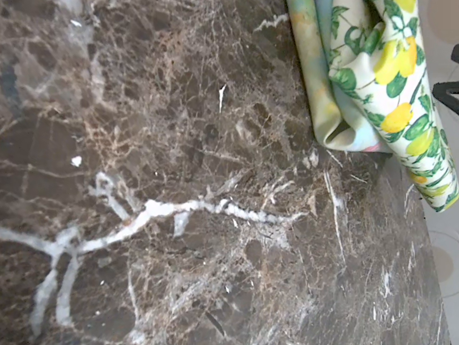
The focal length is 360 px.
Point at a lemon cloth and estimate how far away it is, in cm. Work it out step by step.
Location: (376, 49)
Opposite edges: (329, 61), (422, 44)
Apparent span = √((422 - 329)² + (61 - 44)²) = 95 px
True span ≈ 5.9 cm
Distance from the camera = focal length · true span / apparent span = 360 · 5.9 / 95 = 22.4 cm
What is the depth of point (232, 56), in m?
0.21
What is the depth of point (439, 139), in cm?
28.3
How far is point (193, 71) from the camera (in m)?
0.19
